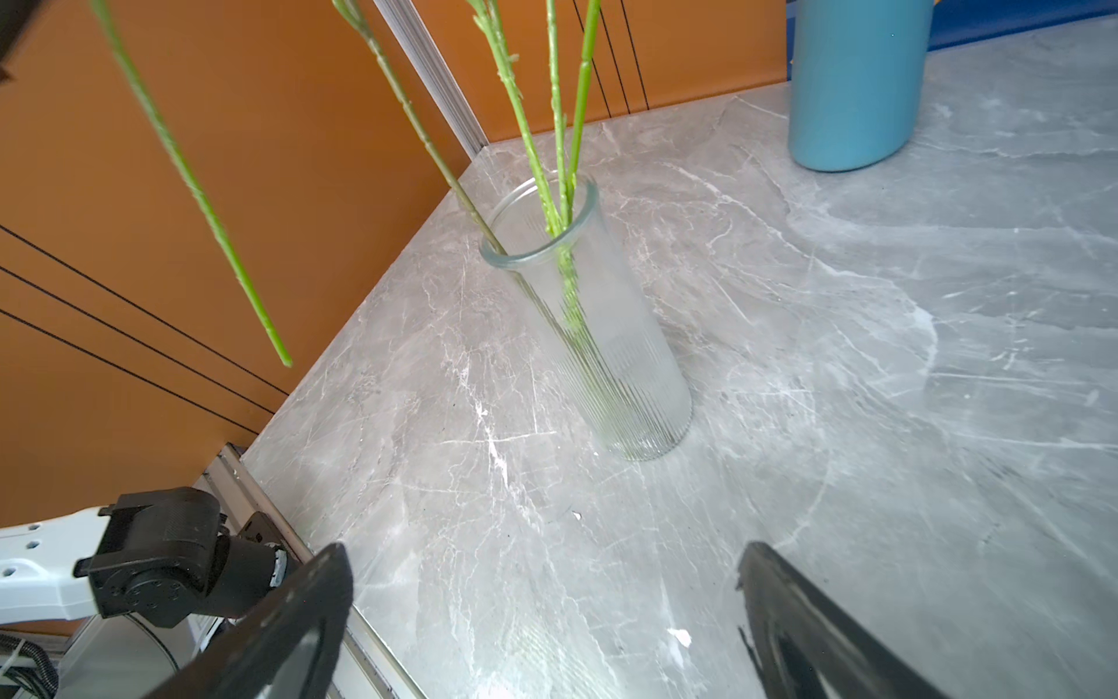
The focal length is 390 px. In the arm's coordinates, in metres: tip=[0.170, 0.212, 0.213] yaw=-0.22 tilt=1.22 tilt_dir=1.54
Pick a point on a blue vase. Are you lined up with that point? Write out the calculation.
Blue vase: at (859, 45)
Spot straight below the gripper: (698, 640)
Error right in the picture ≈ 0.228 m
Error up in the picture ≈ 0.333 m
Picture right, in the arm's axes = (cos(yaw), sin(yaw)) = (cos(-0.22), sin(-0.22)) = (0.976, -0.218)
Picture up, in the arm's axes = (-sin(yaw), cos(yaw)) = (0.218, 0.976)
Move = error right × picture right + error up × picture up = 0.228 × (0.976, -0.218) + 0.333 × (0.218, 0.976) = (0.295, 0.275) m
Target = tip + move = (0.170, 0.212) + (0.295, 0.275) = (0.465, 0.487) m
Length of the move = √(0.295² + 0.275²) = 0.403 m
Lined up (within 0.02 m)? 0.403 ≥ 0.02, so no
